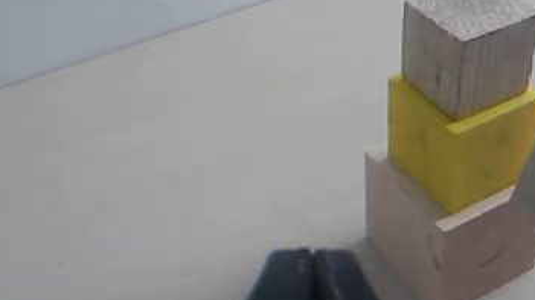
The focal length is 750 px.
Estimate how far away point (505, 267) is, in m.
0.427
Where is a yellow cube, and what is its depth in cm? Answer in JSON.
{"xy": [468, 159], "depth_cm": 36.5}
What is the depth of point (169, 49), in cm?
64.2
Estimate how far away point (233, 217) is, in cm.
49.1
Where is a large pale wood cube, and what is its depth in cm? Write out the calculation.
Pixel: (468, 32)
Edges: (402, 46), (533, 51)
Span in pixels = √((533 - 402)² + (51 - 46)²) = 131 px
Real span ≈ 6.1 cm
Distance = focal length · real span / span in pixels = 750 · 6.1 / 131 = 34.9 cm
